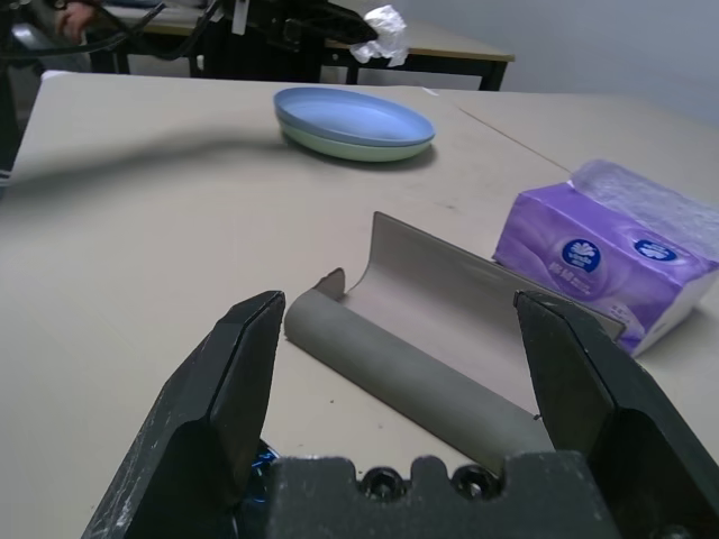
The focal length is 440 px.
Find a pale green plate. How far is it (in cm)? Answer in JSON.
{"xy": [375, 154], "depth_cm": 45.7}
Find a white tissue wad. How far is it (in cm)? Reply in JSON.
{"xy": [390, 45], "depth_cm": 41.9}
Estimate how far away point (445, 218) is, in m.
0.40
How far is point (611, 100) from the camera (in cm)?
103.1
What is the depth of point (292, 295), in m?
0.28
